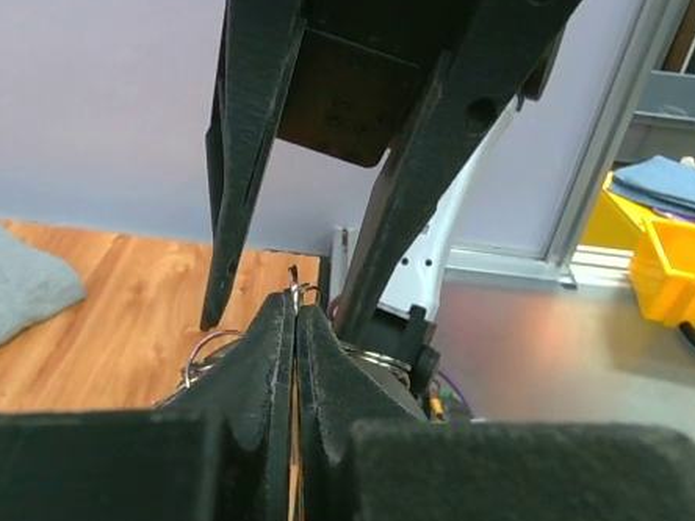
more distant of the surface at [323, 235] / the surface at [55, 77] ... surface at [323, 235]
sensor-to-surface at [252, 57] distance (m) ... 0.15
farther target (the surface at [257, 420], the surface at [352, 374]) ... surface at [352, 374]
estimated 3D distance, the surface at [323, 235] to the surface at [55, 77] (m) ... 0.40
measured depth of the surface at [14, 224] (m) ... 0.74
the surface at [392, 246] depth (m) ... 0.16
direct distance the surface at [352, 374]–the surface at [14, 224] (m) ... 0.78
